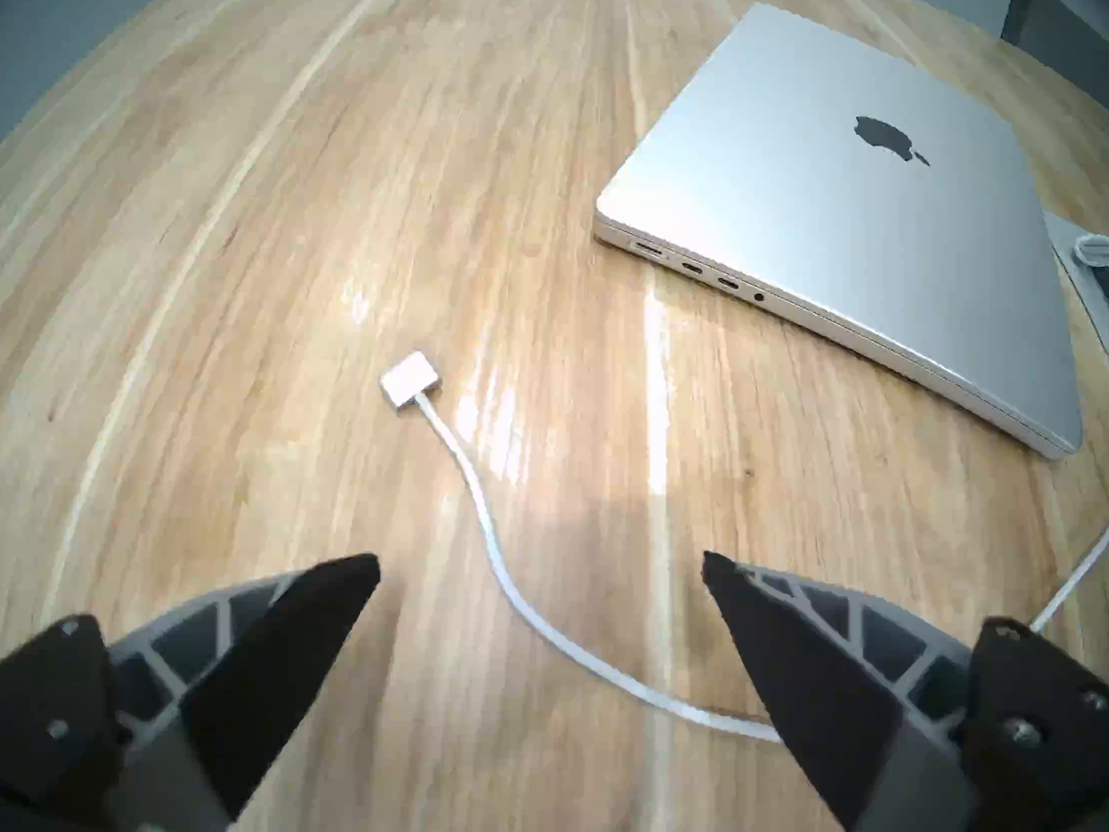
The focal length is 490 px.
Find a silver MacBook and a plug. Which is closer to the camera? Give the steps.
Silver MacBook: pixel (820, 181), depth ≈ 20.5 cm
Plug: pixel (413, 376), depth ≈ 16.3 cm
Compare the depths: 16.3 < 20.5
Closer to the camera: plug
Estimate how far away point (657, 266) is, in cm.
19.8
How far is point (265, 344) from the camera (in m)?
0.175
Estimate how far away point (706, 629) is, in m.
0.137
